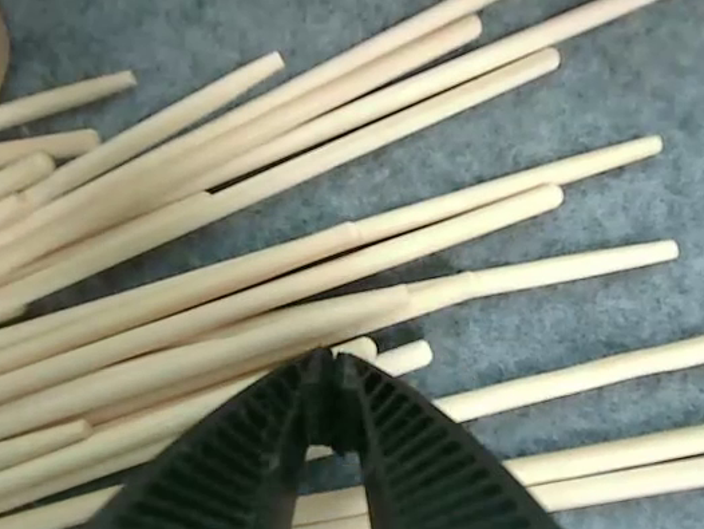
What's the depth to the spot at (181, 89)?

146 millimeters

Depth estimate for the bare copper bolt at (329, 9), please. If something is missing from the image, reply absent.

absent

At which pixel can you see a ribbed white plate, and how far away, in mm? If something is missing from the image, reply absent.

absent

